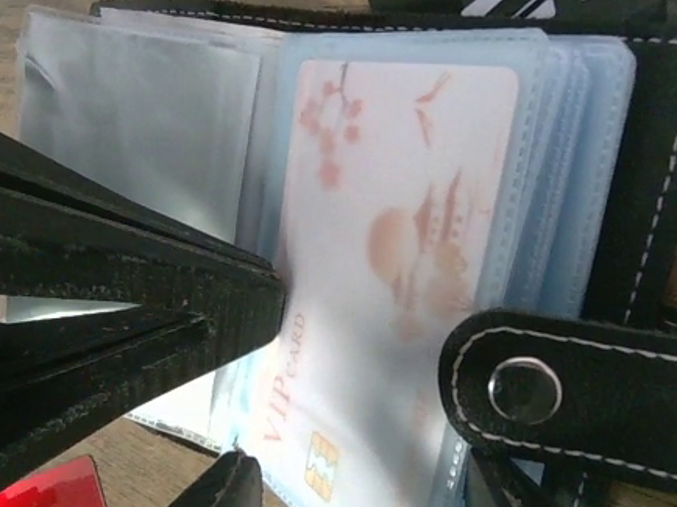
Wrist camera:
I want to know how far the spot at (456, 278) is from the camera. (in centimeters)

9.6 centimeters

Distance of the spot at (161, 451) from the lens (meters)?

0.167 meters

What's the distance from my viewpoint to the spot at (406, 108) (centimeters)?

10.3 centimeters

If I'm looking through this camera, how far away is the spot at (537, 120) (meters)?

0.089 meters

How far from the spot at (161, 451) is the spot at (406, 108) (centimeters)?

11.8 centimeters

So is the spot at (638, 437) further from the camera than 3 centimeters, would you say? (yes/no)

Yes

